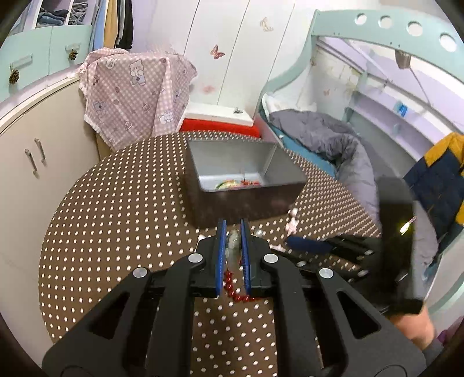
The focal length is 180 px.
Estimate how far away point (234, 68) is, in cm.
132.5
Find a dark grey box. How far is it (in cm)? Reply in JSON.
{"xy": [211, 161], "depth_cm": 25.4}
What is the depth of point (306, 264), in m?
0.144
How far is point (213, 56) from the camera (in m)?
1.221
